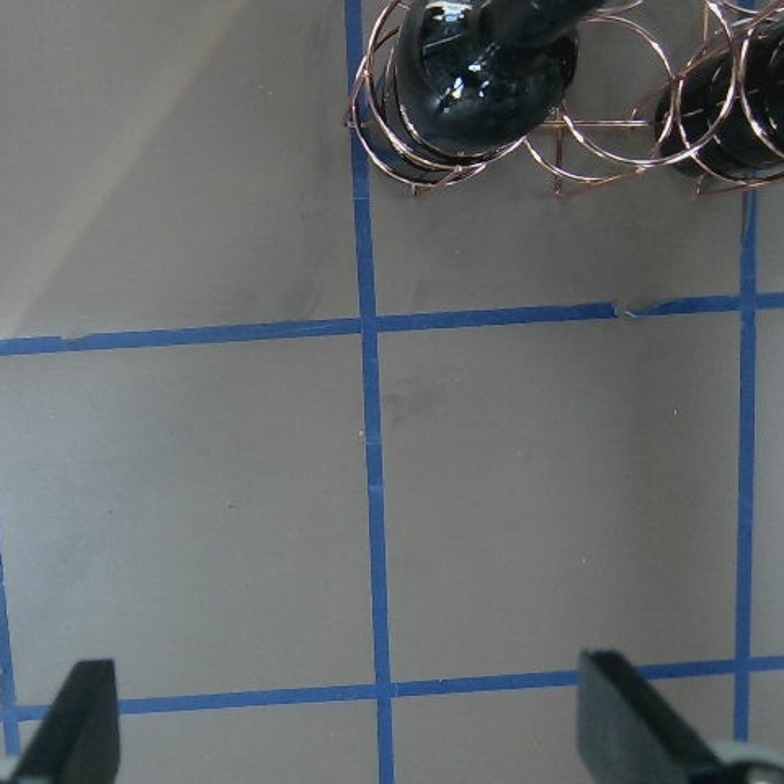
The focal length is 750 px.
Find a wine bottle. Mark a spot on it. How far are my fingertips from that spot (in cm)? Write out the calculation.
Where the fingertips would meet: pixel (343, 670), depth ≈ 16.0 cm
Wine bottle: pixel (484, 66), depth ≈ 28.0 cm
Forward = object depth − fingertip depth = 28.0 − 16.0 = 12.0 cm
Right of the fingertips ≈ 6.0 cm
Down from the fingertips ≈ -17.9 cm
Straight-line distance = √(forward² + right² + down²) = √(12.0² + 6.0² + (-17.9)²) = 22.4 cm
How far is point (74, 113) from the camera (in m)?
0.450
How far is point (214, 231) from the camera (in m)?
0.459
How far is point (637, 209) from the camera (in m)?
0.462
